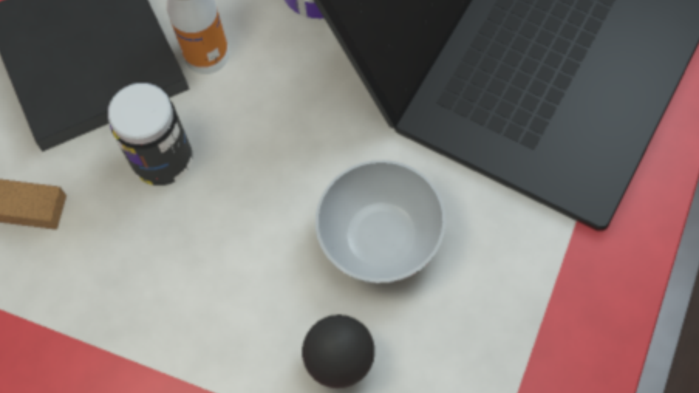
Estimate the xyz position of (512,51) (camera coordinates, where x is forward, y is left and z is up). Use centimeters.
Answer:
(116.6, -17.0, 15.0)

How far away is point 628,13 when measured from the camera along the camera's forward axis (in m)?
1.179

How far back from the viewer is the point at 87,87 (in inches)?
45.62

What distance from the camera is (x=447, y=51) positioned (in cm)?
117.1

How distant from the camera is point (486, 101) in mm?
1146

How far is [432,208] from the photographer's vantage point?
3.578ft

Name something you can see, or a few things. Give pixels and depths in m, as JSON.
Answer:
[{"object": "box", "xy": [81, 48], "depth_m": 1.176}, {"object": "ball", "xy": [337, 351], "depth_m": 1.002}, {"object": "bowl", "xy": [381, 222], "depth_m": 1.112}]

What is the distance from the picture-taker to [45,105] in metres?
1.153

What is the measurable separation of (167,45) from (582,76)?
42.8 centimetres

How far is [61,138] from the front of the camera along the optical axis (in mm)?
1153

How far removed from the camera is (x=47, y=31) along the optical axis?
3.890ft

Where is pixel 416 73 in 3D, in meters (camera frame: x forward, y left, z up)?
(1.143, -0.068, 0.125)
